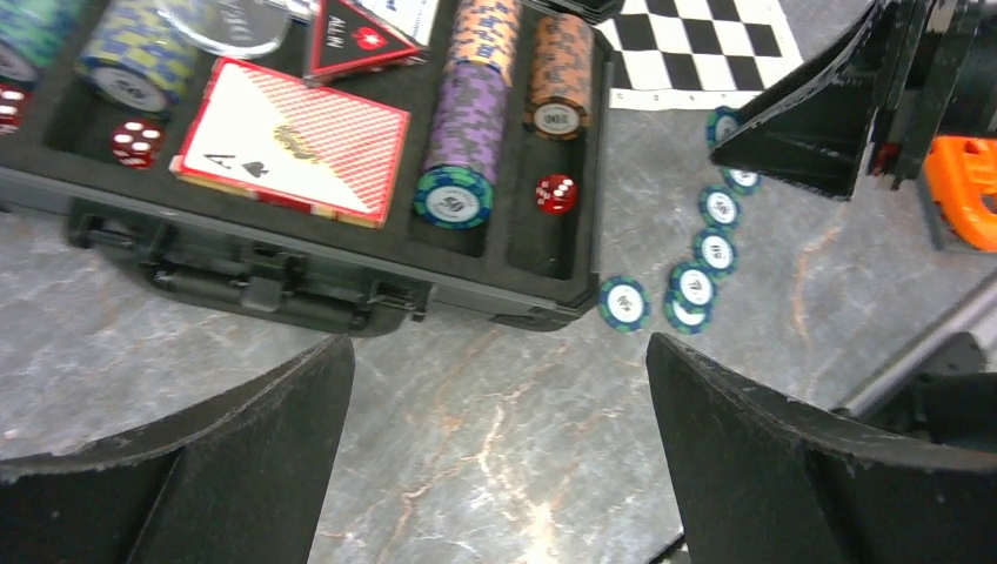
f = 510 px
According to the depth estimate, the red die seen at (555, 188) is 11.7 inches from the camera.
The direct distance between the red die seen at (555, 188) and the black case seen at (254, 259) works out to 6.5 inches.
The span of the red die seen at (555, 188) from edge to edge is 0.9 inches.
